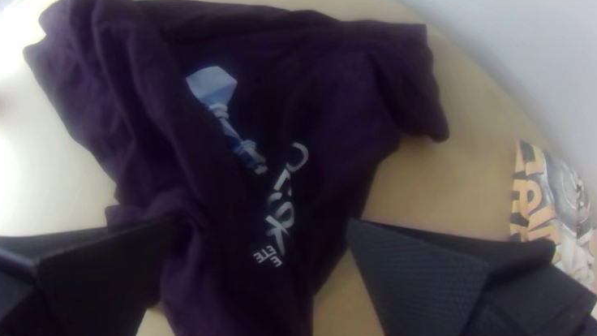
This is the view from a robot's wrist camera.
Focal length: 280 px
<question>When you look at this photo, can you tell me which of the two, the surface at x=278, y=54 or the surface at x=425, y=312, is positioned farther away from the camera that took it? Use a full sentence.</question>
<answer>Of the surface at x=278, y=54 and the surface at x=425, y=312, the one sitting further away is the surface at x=278, y=54.</answer>
<question>What distance separates the surface at x=294, y=173 from the camera, in cm? Use a full sentence.</question>
<answer>The scene depth at the surface at x=294, y=173 is 22.1 cm.</answer>
<question>Please determine how far apart the surface at x=278, y=54 and the surface at x=294, y=173 are. Use cm. Use a full sentence.</question>
<answer>In the real scene, the surface at x=278, y=54 and the surface at x=294, y=173 are separated by 14.6 cm, point to point.</answer>
